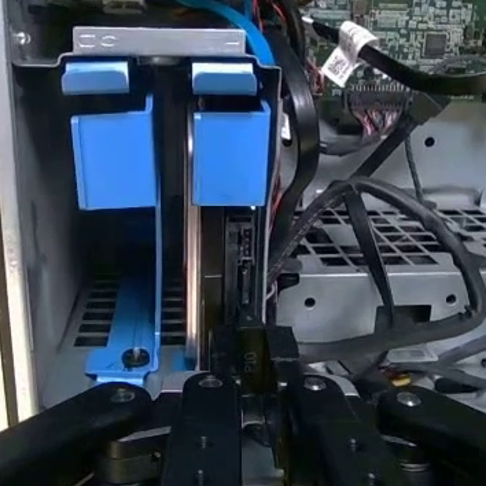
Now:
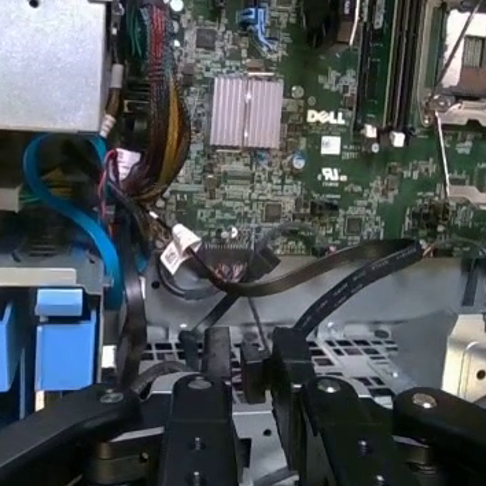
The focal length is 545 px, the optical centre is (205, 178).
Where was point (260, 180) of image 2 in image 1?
[420, 3]
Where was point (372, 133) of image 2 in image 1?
out of view
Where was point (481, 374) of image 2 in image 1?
out of view
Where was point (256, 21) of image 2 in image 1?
out of view
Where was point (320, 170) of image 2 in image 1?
out of view
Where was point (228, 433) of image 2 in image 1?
on the gripper
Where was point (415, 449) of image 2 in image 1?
on the gripper
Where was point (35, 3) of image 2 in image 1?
out of view
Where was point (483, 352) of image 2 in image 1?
out of view
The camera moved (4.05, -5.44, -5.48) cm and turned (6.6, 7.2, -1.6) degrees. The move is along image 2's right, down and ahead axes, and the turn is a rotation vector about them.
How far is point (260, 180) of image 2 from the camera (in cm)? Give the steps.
Match in image 1: (420, 3)
Lens distortion: small
With the camera's turn undone = (420, 3) rotated by (-6.6, -7.2, 1.6) degrees = (343, 80)
Shift in y = 80 - 180 = -100 px
Pixels from centre = 80 - 178 = -98 px
Depth = (focal length · move down - pixels from centre · move ahead) / shift = (545 · (-5.44) - (-98) · (-5.48)) / (-100) = (-2964.8 - 537.04) / (-100) = -3501.84 / (-100) = 35.0 cm
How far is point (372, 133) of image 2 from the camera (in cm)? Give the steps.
Match in image 1: out of view, so can't triangulate
Estimated depth ≈ 33.5 cm
